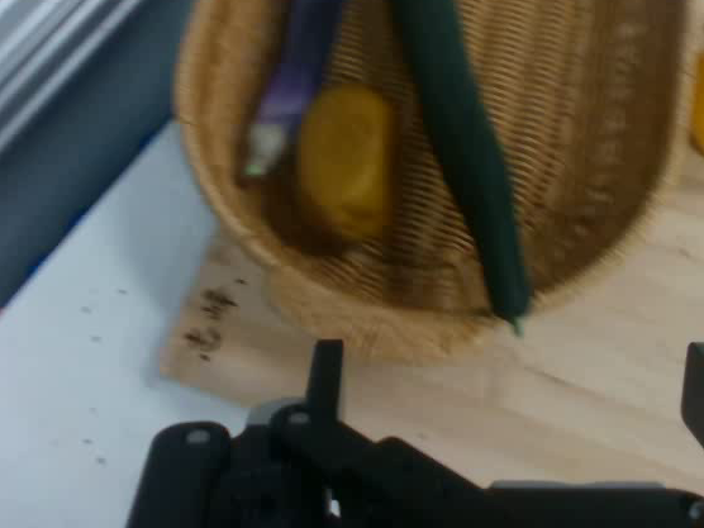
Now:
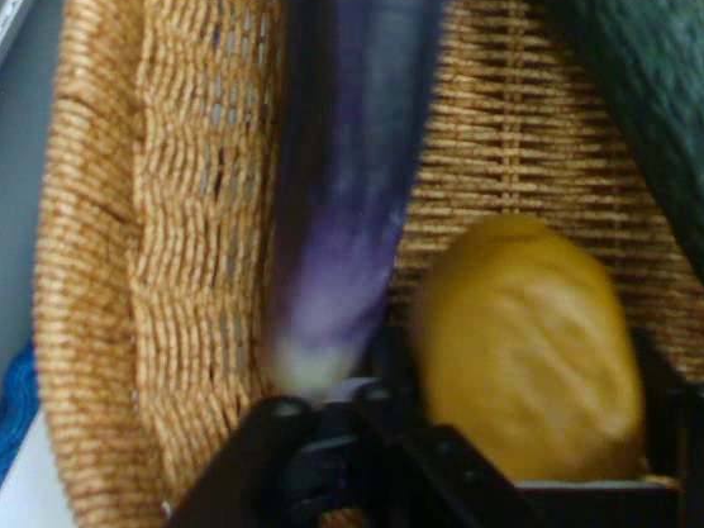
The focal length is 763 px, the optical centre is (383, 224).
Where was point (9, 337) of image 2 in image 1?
[78, 196]
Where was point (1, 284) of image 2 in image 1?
[86, 157]
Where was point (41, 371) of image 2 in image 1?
[178, 72]
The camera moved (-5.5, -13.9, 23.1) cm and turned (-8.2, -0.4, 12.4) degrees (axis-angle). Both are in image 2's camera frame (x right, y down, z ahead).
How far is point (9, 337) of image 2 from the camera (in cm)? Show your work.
Match in image 1: (78, 196)
Lens distortion: small
Without the rotation = (78, 196) rotated by (8.2, 0.4, -12.4) degrees = (71, 153)
Shift in y = 153 - 337 = -184 px
Pixels from centre = 153 - 224 = -71 px
Depth = (focal length · move down - pixels from centre · move ahead) / shift = (763 · (-13.9) - (-71) · 23.1) / (-184) = (-10605.7 - (-1640.1)) / (-184) = -8965.6 / (-184) = 48.7 cm
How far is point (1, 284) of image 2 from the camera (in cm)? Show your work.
Match in image 1: (86, 157)
Lens distortion: small
Without the rotation = (86, 157) rotated by (8.2, 0.4, -12.4) degrees = (68, 113)
Shift in y = 113 - 284 = -171 px
Pixels from centre = 113 - 224 = -111 px
Depth = (focal length · move down - pixels from centre · move ahead) / shift = (763 · (-13.9) - (-111) · 23.1) / (-171) = (-10605.7 - (-2564.1)) / (-171) = -8041.6 / (-171) = 47.0 cm
